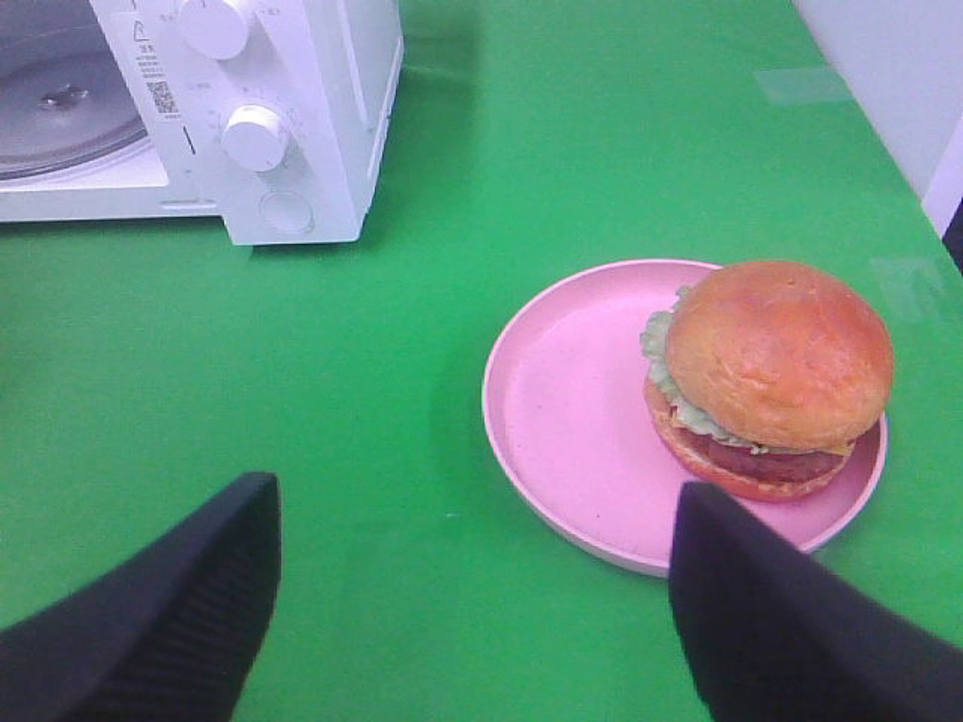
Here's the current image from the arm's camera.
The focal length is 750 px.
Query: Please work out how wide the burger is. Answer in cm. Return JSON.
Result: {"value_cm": 11.6}
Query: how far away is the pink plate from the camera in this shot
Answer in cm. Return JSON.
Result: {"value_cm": 43.1}
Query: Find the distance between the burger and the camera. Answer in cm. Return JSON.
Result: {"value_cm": 33.5}
